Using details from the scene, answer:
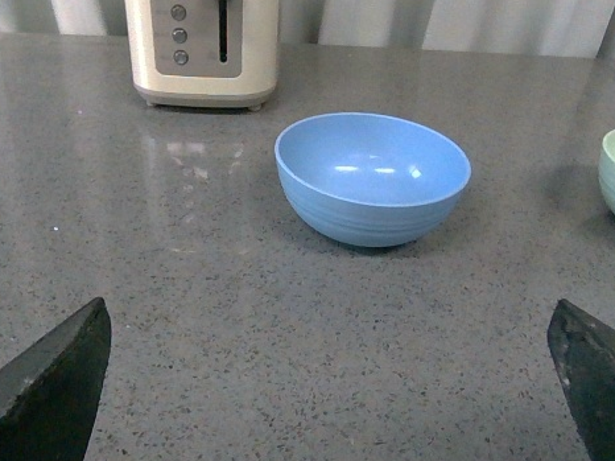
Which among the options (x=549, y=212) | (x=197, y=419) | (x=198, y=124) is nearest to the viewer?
(x=197, y=419)

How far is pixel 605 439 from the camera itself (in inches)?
3.55

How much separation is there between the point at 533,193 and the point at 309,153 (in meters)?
0.20

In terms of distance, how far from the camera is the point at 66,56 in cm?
67.1

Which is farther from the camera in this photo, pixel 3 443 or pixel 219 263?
pixel 219 263

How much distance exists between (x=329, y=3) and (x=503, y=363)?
0.60 meters

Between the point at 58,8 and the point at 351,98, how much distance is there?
0.46 meters

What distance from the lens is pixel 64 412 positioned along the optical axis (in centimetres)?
8.1

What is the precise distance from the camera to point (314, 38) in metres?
0.78

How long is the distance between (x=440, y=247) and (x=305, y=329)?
5.10 inches

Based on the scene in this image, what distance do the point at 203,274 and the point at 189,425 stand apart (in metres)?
0.11

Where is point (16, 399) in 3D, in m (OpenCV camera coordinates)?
(-0.040, 0.023, 0.070)

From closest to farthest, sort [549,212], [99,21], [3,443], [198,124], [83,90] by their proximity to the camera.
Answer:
[3,443] → [549,212] → [198,124] → [83,90] → [99,21]

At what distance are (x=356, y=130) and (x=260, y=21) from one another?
0.502 feet

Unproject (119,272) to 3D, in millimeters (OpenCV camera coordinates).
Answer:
(-120, 27, 331)

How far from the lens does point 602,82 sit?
719 millimetres

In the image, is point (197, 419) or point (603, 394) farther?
point (197, 419)

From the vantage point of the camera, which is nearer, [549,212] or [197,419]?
[197,419]

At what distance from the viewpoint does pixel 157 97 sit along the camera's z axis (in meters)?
0.52

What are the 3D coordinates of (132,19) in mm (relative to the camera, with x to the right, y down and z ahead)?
(-166, -200, 481)

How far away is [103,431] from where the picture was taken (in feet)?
0.80

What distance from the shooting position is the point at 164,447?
0.24 meters

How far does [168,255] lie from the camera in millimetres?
349
